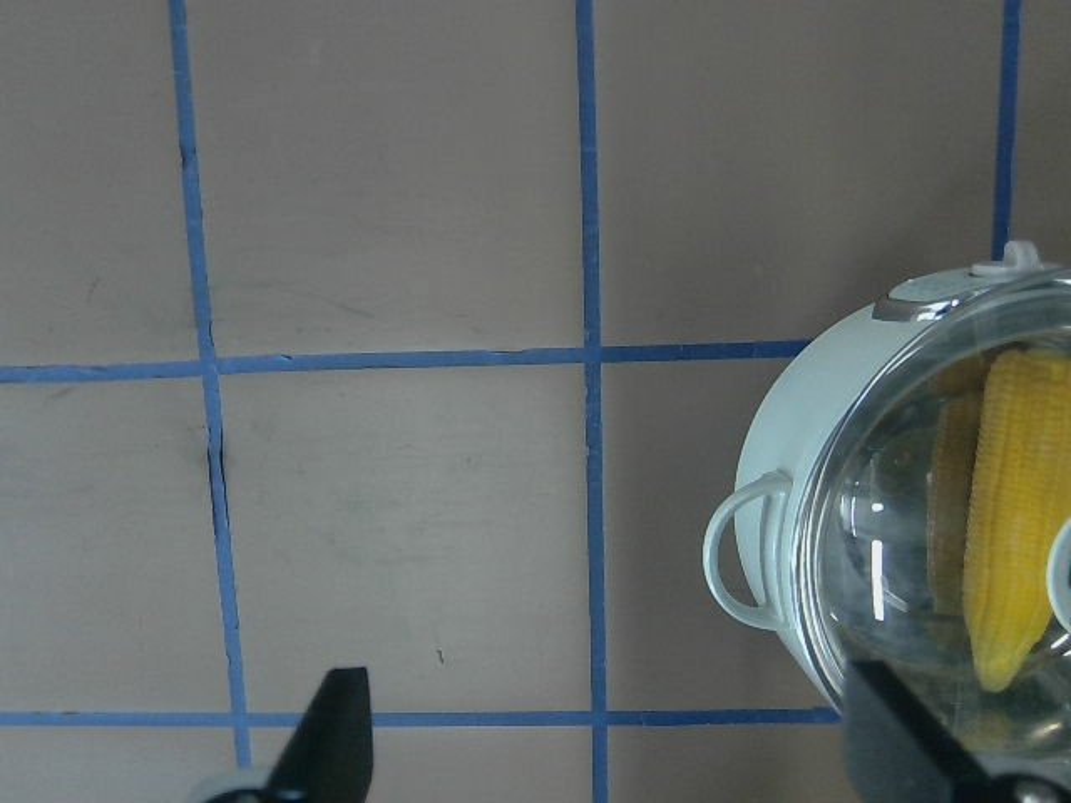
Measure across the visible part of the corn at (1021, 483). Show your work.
Actual size ~ 17.8 cm
Edges: (1003, 687), (1034, 351)
Apparent size = sqrt((1034 - 1003)**2 + (687 - 351)**2) = 337 px
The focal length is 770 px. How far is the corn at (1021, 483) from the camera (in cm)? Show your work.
Depth = focal length * actual size / apparent size = 770 * 17.8 / 337 = 40.7 cm
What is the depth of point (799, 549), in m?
0.344
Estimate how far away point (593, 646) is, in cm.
49.9
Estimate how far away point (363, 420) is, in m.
0.486
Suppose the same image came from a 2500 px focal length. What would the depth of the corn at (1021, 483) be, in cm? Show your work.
Depth = focal length * actual size / apparent size = 2500 * 17.8 / 337 = 132.0 cm
